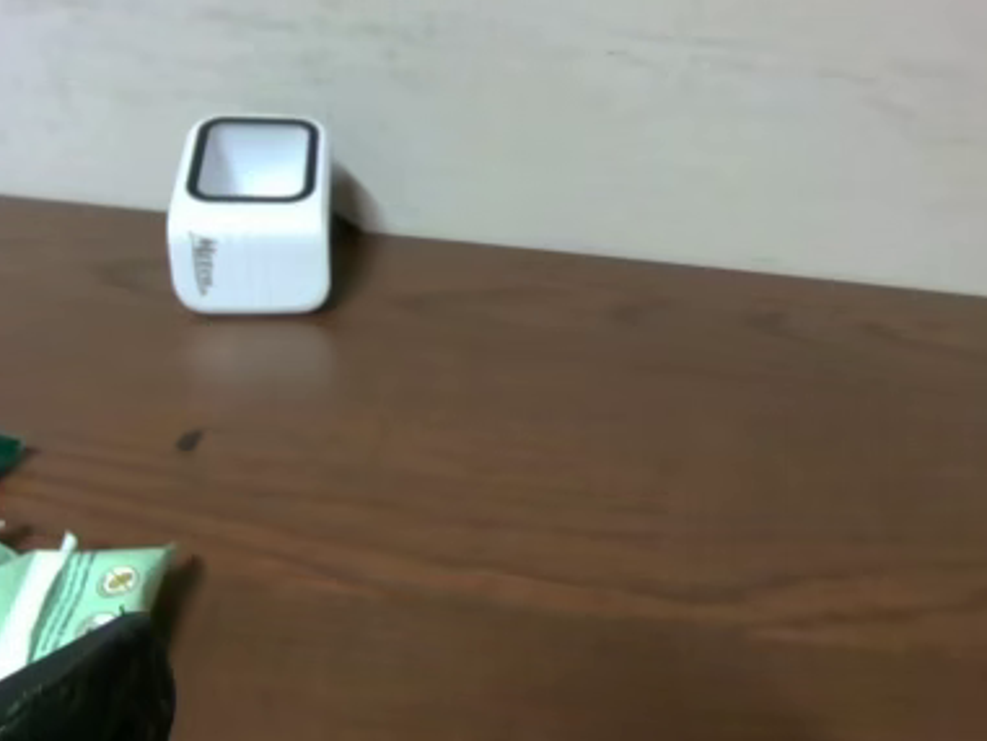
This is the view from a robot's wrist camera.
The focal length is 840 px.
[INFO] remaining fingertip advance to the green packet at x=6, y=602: 14.1 centimetres
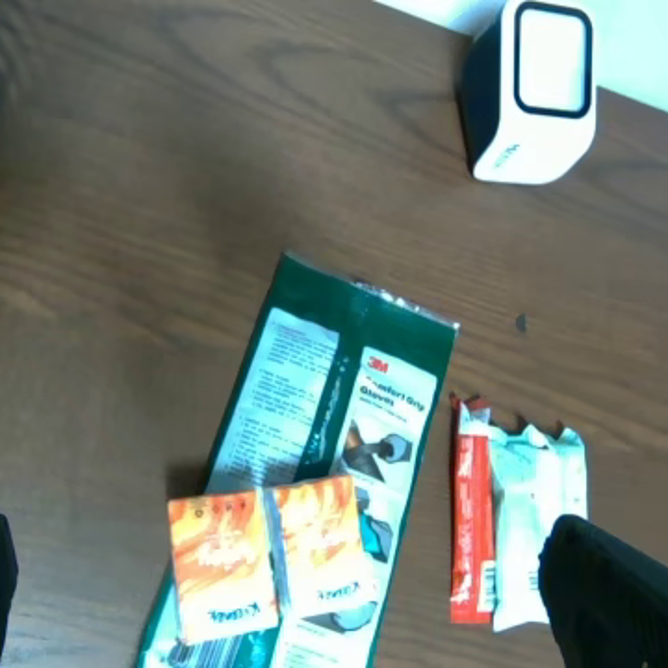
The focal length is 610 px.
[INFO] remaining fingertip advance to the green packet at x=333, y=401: 27.4 centimetres
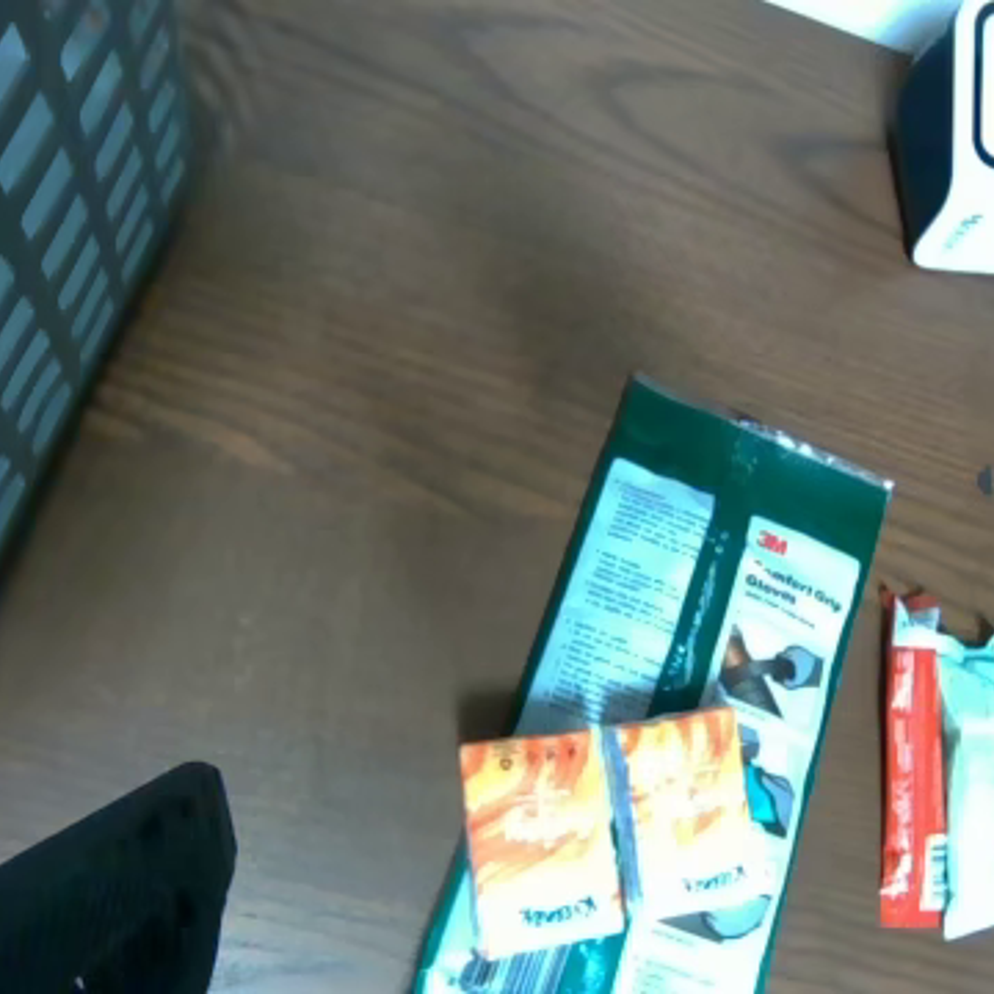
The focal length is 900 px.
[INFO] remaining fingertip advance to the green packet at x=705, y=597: 27.4 centimetres
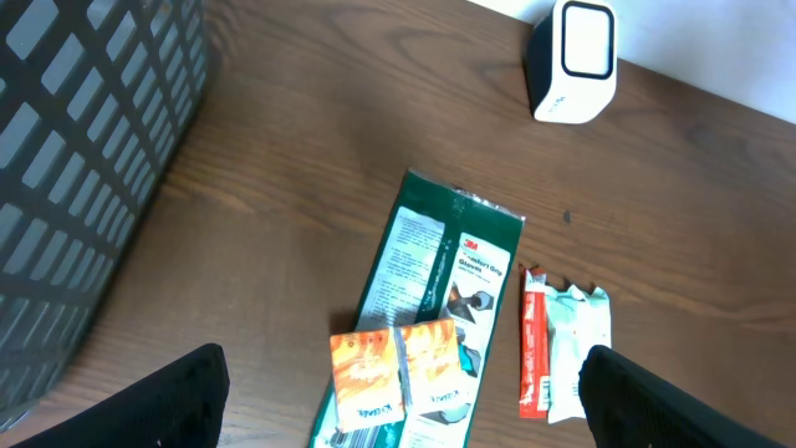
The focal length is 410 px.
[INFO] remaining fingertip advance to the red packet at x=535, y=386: 21.5 centimetres
